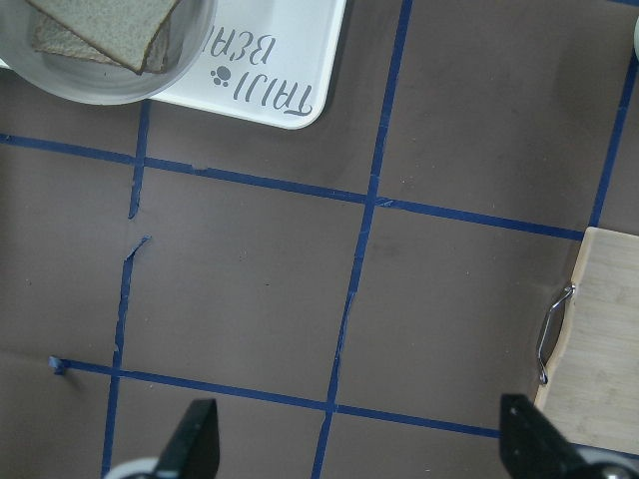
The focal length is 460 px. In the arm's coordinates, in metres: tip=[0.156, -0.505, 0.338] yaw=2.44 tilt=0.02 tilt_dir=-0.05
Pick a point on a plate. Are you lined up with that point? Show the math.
Plate: pixel (121, 92)
Spot straight below the gripper: (338, 260)
Error right in the picture: about -0.190 m
Error up in the picture: about 0.164 m
Picture right, in the arm's axes = (cos(yaw), sin(yaw)) = (cos(2.44), sin(2.44)) = (-0.764, 0.645)
Picture up, in the arm's axes = (-sin(yaw), cos(yaw)) = (-0.645, -0.764)
Move = error right * picture right + error up * picture up = -0.190 * (-0.764, 0.645) + 0.164 * (-0.645, -0.764) = (0.039, -0.248) m
New position = tip + move = (0.156, -0.505) + (0.039, -0.248) = (0.195, -0.753) m
Distance to move = sqrt(0.039^2 + (-0.248)^2) = 0.251 m
Lined up (within 0.02 m)? 0.251 >= 0.02, so no
